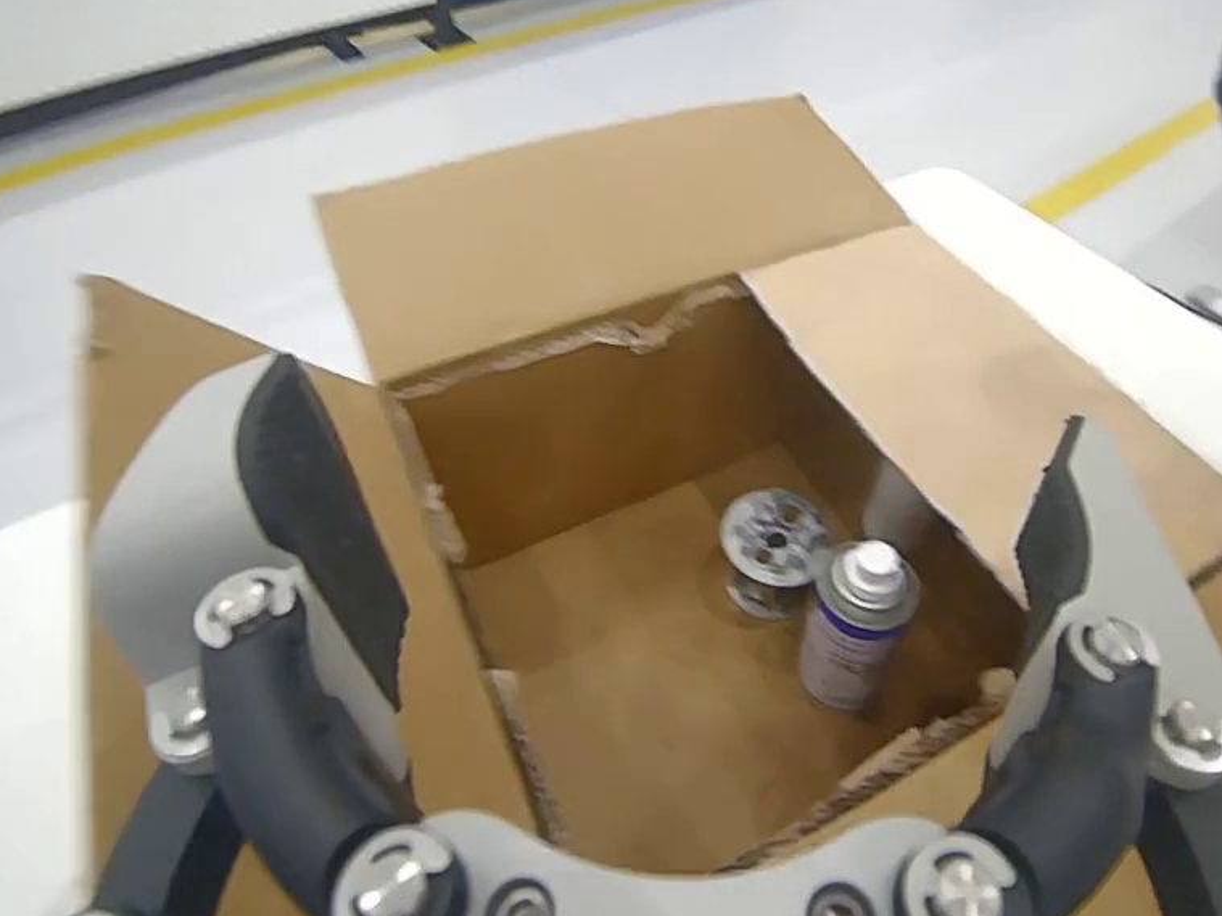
| the small spray can located at (855, 625) width (real) | 1.7 inches. |
| distance between the small spray can located at (855, 625) and the round silvery spool located at (770, 546) | 3.1 inches. |
| distant one of the round silvery spool located at (770, 546), the small spray can located at (855, 625) | The round silvery spool. |
